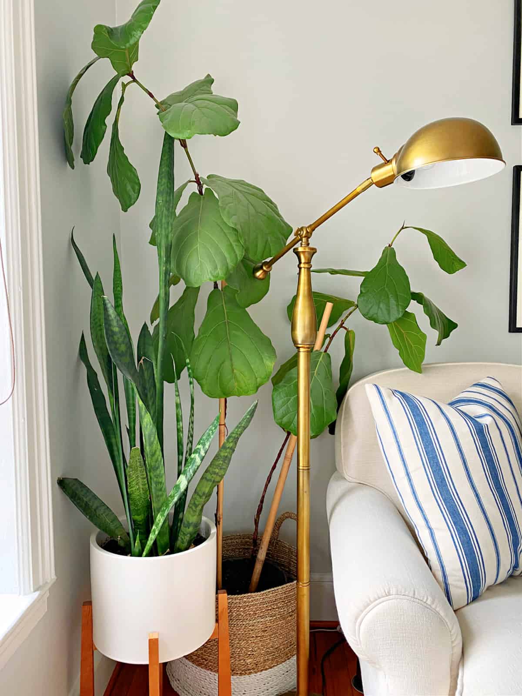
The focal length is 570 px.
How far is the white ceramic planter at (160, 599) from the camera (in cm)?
118.1
